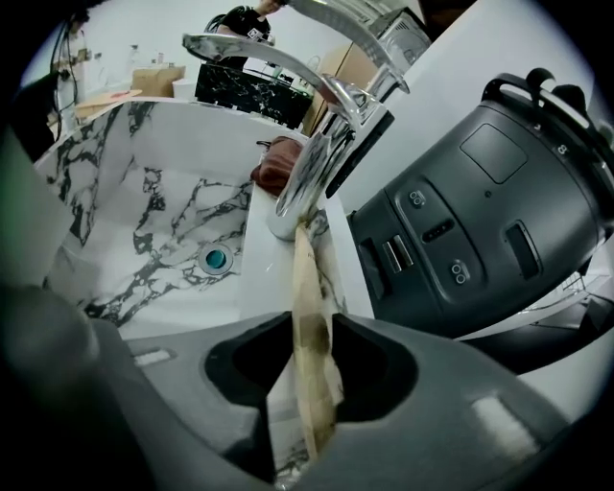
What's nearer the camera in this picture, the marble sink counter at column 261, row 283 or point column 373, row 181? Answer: The marble sink counter at column 261, row 283, by the look of it.
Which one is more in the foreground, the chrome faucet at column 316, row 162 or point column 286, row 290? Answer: The closer one is the chrome faucet at column 316, row 162.
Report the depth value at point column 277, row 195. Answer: The depth is 19.4 cm.
